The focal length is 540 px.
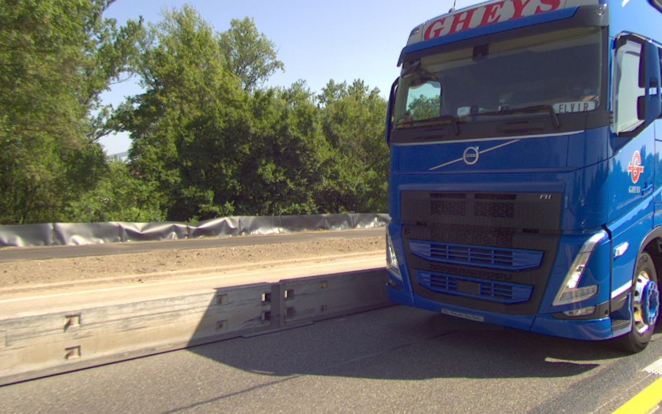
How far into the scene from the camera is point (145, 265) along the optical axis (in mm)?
9891

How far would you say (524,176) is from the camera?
5129mm

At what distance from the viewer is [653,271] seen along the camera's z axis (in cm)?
554

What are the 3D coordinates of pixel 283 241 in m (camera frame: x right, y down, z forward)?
(-1.22, 0.83, 13.70)

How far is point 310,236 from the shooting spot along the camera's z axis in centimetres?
1545

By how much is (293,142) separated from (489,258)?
45.0ft

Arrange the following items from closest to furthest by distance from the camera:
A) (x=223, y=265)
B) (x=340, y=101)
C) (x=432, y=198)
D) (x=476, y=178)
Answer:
1. (x=476, y=178)
2. (x=432, y=198)
3. (x=223, y=265)
4. (x=340, y=101)

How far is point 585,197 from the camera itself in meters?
4.76

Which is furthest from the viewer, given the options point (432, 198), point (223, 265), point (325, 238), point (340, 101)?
point (340, 101)

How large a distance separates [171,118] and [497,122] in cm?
1627

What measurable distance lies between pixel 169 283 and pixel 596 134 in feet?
21.7

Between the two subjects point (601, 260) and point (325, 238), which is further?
point (325, 238)

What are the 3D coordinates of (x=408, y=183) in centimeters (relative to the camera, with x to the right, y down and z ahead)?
(88, -26, 614)

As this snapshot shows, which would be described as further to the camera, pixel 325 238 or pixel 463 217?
pixel 325 238

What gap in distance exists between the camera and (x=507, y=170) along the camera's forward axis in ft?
17.3

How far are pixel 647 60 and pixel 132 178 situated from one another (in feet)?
51.1

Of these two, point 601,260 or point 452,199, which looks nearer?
point 601,260

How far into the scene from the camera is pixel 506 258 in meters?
5.29

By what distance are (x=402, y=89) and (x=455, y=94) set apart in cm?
75

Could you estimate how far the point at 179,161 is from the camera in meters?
18.1

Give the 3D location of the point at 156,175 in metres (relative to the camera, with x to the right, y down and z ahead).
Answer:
(-5.82, -1.00, 17.52)

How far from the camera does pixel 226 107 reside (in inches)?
747

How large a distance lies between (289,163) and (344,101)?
11334 millimetres
